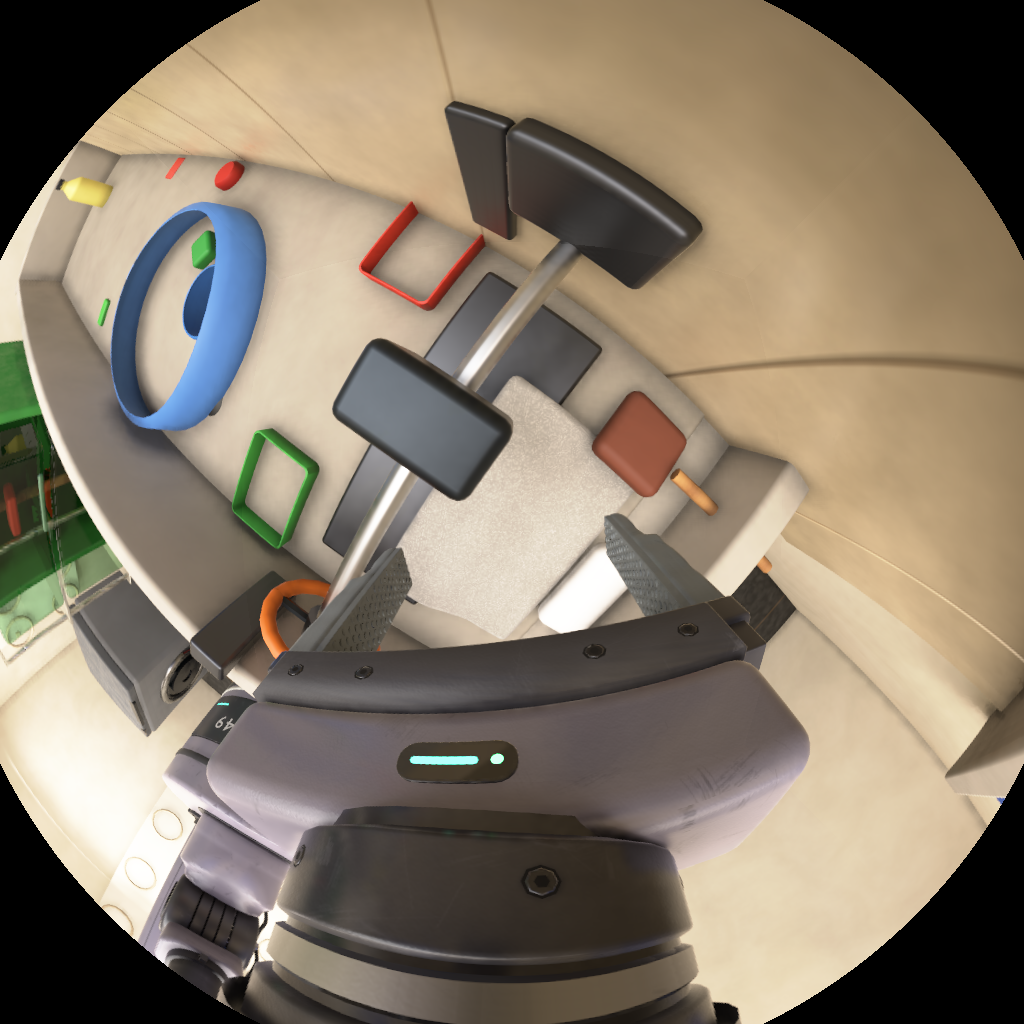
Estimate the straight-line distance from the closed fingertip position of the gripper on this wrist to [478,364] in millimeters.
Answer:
118

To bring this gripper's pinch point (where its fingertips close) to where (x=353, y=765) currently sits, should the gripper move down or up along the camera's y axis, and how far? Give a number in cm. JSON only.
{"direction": "down", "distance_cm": 1.9}

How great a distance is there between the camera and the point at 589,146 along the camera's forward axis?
93mm

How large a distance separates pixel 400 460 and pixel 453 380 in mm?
51

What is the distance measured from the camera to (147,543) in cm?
23.2

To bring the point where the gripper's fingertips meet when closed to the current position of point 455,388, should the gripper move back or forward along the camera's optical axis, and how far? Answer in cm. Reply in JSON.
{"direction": "back", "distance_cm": 3.0}

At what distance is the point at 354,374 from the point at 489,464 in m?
0.083

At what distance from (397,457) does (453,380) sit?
0.167ft

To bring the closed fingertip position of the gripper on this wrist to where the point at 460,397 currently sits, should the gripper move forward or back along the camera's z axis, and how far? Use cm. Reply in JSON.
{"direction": "back", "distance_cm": 3.0}

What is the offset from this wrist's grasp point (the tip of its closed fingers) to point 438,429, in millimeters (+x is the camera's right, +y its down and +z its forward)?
(-31, -61, -27)

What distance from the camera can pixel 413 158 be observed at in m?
0.164

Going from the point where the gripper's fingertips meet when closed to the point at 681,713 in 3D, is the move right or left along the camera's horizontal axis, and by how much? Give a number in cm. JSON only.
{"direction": "right", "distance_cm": 3.1}

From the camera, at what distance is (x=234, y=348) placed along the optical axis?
1.003ft

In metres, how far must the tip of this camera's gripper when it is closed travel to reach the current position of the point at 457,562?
0.204

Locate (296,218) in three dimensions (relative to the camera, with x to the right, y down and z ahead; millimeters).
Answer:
(-285, -388, 271)

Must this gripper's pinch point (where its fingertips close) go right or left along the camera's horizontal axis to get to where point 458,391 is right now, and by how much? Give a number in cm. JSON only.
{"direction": "left", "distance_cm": 2.1}

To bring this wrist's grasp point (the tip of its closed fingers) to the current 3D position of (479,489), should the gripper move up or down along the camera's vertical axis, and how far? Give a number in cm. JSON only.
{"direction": "up", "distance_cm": 4.5}

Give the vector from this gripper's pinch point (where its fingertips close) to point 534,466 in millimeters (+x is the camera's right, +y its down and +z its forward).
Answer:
(27, -68, 161)

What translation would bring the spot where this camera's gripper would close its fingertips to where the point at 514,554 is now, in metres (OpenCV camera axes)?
(0.007, 0.027, 0.211)

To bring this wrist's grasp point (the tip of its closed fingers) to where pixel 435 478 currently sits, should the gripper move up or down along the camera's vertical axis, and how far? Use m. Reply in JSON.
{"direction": "up", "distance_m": 0.038}
